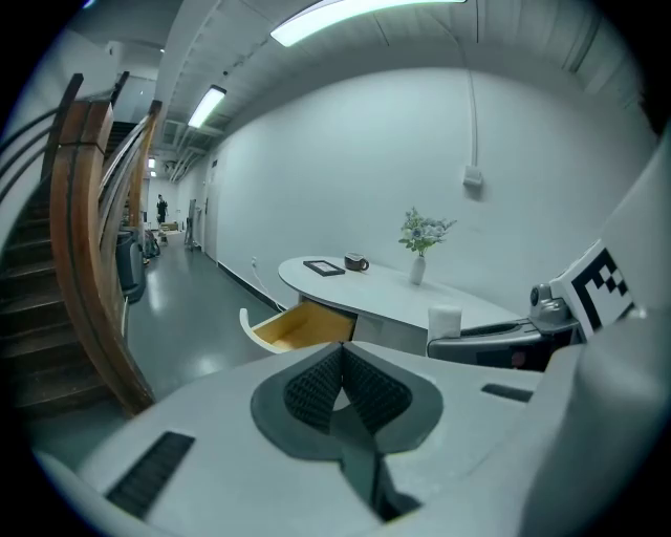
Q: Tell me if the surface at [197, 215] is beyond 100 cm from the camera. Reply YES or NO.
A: YES
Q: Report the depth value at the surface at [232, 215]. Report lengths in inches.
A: 71 in
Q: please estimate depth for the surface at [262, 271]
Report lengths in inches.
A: 61 in
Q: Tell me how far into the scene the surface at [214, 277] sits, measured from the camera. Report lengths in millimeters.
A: 1860 mm
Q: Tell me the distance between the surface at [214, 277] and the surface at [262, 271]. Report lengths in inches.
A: 39 in
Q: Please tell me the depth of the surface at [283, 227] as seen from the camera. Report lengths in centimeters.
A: 130 cm
